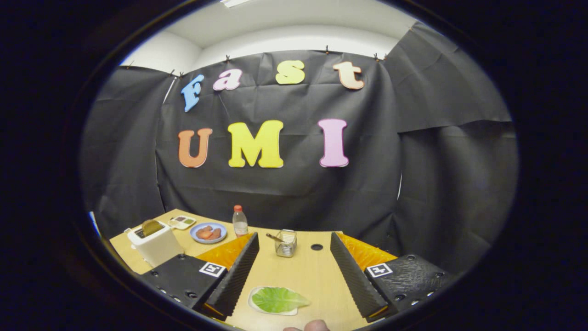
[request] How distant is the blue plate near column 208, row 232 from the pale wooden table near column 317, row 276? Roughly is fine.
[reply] 22 inches
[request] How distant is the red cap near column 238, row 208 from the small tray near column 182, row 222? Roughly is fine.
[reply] 20 inches
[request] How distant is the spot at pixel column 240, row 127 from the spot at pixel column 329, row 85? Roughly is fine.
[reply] 25 inches
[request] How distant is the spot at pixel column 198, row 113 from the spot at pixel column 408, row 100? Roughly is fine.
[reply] 55 inches
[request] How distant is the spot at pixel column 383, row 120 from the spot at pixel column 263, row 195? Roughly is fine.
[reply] 36 inches
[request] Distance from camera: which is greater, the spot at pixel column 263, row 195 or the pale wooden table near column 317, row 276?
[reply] The spot at pixel column 263, row 195
